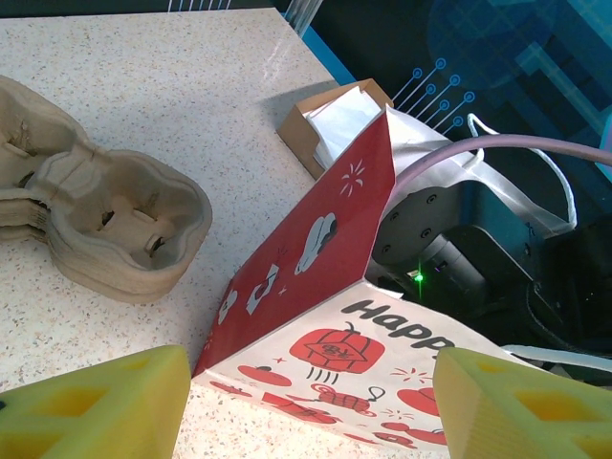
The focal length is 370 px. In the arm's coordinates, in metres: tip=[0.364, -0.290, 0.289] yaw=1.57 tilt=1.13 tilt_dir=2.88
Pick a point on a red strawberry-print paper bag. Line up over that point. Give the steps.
Red strawberry-print paper bag: at (311, 343)
Spot straight below the gripper: (143, 438)
Error right in the image ≈ 0.048 m
Error up in the image ≈ 0.036 m
Image right, in the arm's axes = (cos(yaw), sin(yaw)) = (cos(1.57), sin(1.57)) = (0.001, 1.000)
Image up, in the arm's axes = (-sin(yaw), cos(yaw)) = (-1.000, 0.001)
Move = error right * image right + error up * image up = 0.048 * (0.001, 1.000) + 0.036 * (-1.000, 0.001) = (-0.036, 0.048) m
New position = tip + move = (0.364, -0.290) + (-0.036, 0.048) = (0.328, -0.242) m
Length of the move = sqrt((-0.036)^2 + 0.048^2) = 0.060 m
Lined up before the move (within 0.02 m)? 0.060 >= 0.02, so no
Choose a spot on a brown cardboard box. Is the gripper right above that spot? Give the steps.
Brown cardboard box: at (296, 131)
Spot straight below the gripper: (143, 438)
Error right in the image ≈ 0.103 m
Error up in the image ≈ 0.370 m
Image right, in the arm's axes = (cos(yaw), sin(yaw)) = (cos(1.57), sin(1.57)) = (0.001, 1.000)
Image up, in the arm's axes = (-sin(yaw), cos(yaw)) = (-1.000, 0.001)
Move = error right * image right + error up * image up = 0.103 * (0.001, 1.000) + 0.370 * (-1.000, 0.001) = (-0.370, 0.103) m
New position = tip + move = (0.364, -0.290) + (-0.370, 0.103) = (-0.006, -0.187) m
Length of the move = sqrt((-0.370)^2 + 0.103^2) = 0.384 m
Lined up (within 0.02 m)? 0.384 >= 0.02, so no
